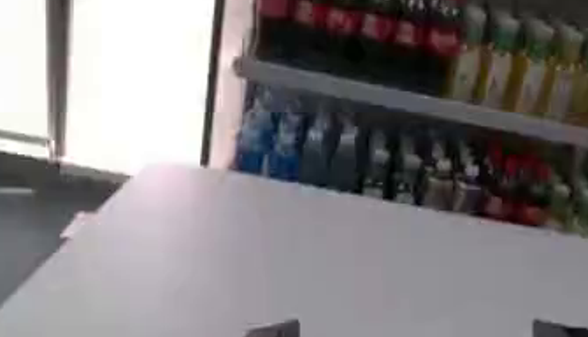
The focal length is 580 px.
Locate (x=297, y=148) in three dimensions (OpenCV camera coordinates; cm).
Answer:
(1.4, -4.4, 133.3)

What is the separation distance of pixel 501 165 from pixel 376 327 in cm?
103.0

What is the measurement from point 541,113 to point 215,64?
0.703 m

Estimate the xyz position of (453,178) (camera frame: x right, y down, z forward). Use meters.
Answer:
(0.371, 0.022, 1.304)

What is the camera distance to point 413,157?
1.311 metres

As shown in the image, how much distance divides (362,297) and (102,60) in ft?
5.804

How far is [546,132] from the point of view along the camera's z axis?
47.50 inches

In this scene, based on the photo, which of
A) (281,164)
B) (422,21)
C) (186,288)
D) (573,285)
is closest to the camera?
(186,288)

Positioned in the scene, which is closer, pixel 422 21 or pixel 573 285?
pixel 573 285

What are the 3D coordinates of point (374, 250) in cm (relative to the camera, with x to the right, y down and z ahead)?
(6.4, 6.4, 44.6)

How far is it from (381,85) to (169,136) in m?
1.010

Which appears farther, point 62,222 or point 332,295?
point 62,222

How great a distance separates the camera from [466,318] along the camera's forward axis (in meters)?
0.375

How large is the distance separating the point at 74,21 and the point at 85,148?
1.372 ft

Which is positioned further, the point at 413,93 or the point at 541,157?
the point at 541,157

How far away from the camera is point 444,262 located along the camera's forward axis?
17.41 inches

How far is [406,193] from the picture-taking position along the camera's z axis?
131.5 centimetres

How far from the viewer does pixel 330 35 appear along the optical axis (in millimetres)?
1228

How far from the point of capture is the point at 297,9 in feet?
4.014

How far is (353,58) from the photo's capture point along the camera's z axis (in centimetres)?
124.5

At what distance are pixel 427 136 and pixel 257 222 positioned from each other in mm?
1063

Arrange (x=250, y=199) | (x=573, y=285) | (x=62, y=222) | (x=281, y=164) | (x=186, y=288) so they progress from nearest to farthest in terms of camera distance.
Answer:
(x=186, y=288)
(x=573, y=285)
(x=250, y=199)
(x=281, y=164)
(x=62, y=222)

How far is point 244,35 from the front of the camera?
1.276 meters
